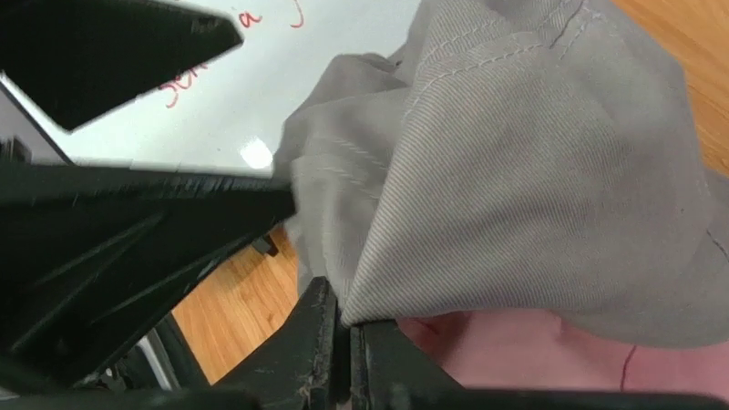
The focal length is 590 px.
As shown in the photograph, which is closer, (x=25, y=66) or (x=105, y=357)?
(x=105, y=357)

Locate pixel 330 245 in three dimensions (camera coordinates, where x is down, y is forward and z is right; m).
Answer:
(0.009, 0.125, -0.007)

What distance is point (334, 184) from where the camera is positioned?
136 mm

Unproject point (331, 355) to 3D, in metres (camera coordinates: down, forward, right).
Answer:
(0.025, 0.096, -0.005)

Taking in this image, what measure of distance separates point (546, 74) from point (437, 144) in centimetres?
2.9

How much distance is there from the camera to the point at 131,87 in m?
0.219

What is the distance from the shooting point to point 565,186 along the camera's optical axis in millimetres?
121

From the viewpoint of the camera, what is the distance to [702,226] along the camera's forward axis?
0.137 m

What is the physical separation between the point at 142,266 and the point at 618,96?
0.122m

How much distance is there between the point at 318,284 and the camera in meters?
0.136

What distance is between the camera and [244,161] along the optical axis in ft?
1.778

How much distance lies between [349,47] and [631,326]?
0.445 metres

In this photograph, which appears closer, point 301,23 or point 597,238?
point 597,238

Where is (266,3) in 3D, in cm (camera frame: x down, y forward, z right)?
(-18.1, 53.2, -8.8)

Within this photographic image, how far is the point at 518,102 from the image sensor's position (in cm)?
12.0

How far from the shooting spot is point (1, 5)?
0.185 meters

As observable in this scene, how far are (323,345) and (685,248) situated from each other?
8.8 cm

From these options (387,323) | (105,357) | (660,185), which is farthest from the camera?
(105,357)

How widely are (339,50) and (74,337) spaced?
0.423 metres

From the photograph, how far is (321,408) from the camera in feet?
0.242

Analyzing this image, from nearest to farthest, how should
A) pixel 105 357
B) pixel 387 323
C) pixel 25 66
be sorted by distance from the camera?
pixel 387 323
pixel 105 357
pixel 25 66

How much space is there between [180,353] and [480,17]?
535 millimetres
